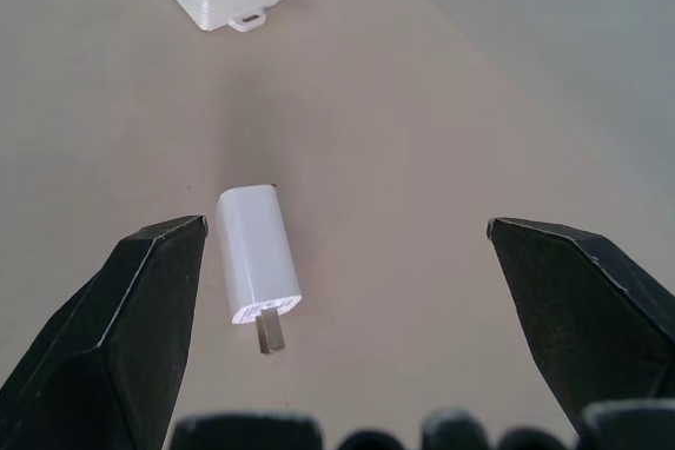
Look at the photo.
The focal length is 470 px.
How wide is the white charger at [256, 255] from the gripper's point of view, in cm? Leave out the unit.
2.8
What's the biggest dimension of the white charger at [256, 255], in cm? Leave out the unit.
7.0
